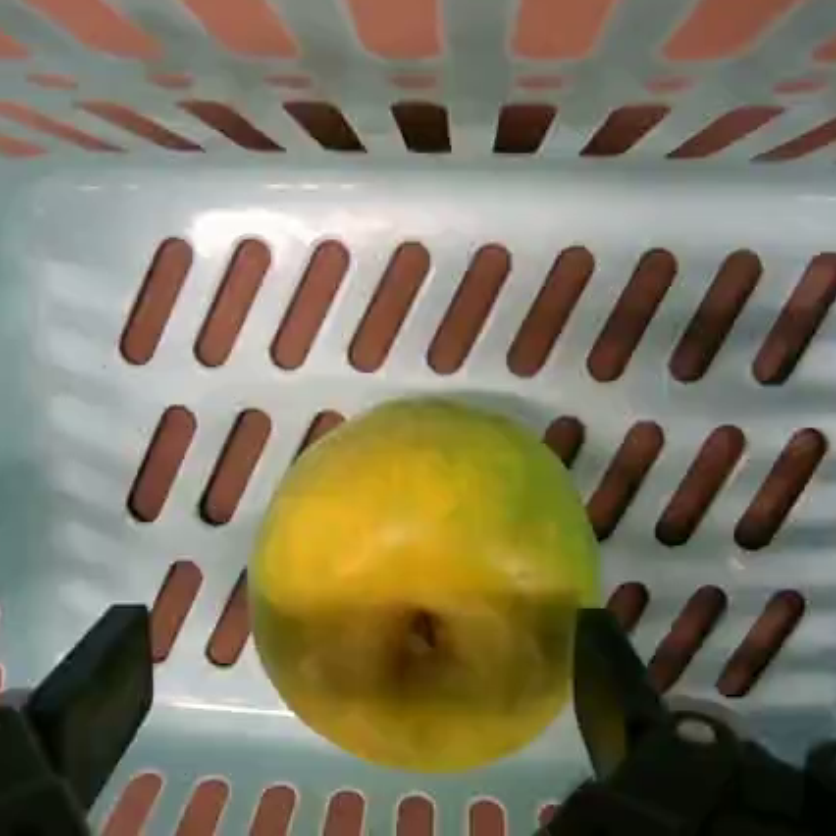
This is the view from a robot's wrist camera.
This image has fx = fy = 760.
The gap from the gripper tips to the green apple at (424, 583) is around 1.7 cm.
